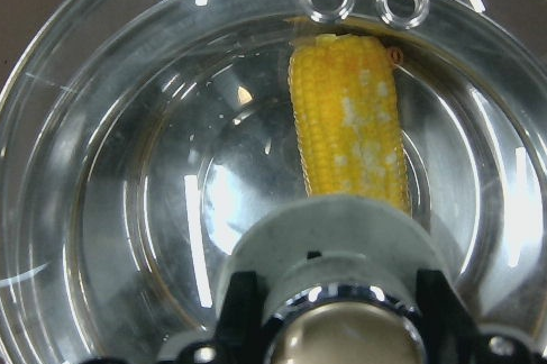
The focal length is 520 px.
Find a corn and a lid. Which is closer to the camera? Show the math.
Corn: pixel (342, 82), depth: about 24.0 cm
Lid: pixel (139, 145), depth: about 27.4 cm
Compare the depths: 24.0 < 27.4
Answer: corn
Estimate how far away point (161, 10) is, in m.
0.207
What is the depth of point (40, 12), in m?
0.333
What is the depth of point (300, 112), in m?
0.252
